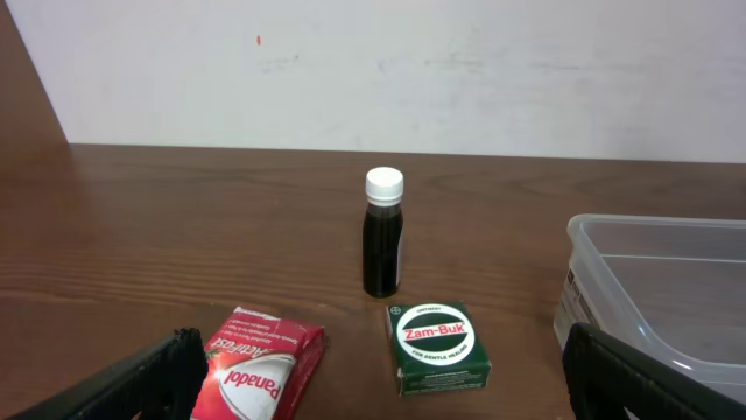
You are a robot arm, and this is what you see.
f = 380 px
How much jaw opening does the white cap require?
Answer: The true width of the white cap is 2.8 centimetres.
is the green Zam-Buk box thinner than 10 centimetres across
Answer: Yes.
